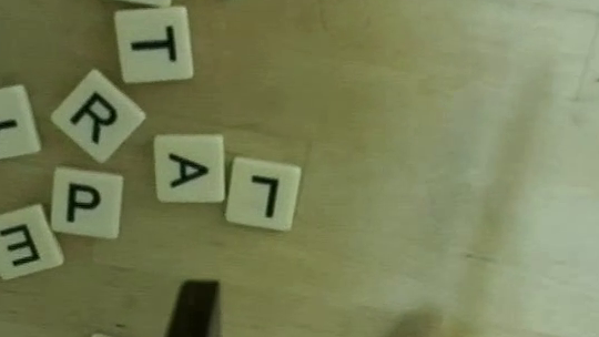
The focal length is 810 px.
(1) Jaw opening for the tile @ (95, 115), in meters?
Solution: roughly 0.019 meters
(2) Let me know the depth of the tile @ (95, 115). Report lengths in meters.
Solution: Around 0.218 meters.
